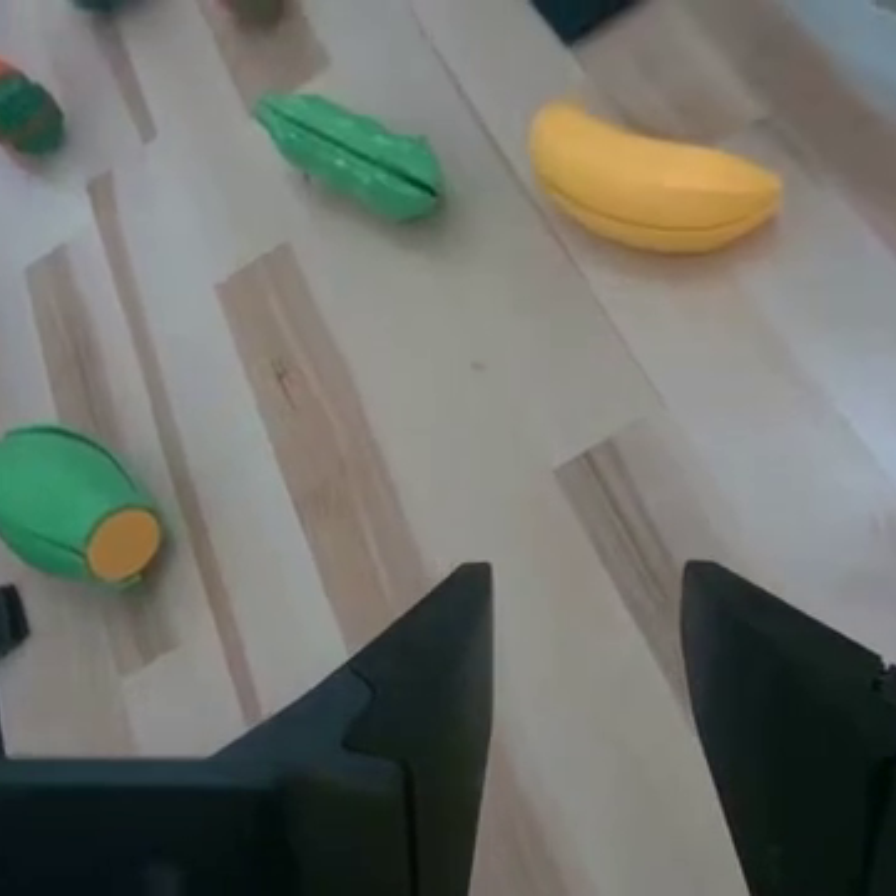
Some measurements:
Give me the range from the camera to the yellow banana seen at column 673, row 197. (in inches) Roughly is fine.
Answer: 10 inches.
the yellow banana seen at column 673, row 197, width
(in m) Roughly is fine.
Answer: 0.04 metres.
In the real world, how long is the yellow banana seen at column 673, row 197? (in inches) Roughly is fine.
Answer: 3 inches.
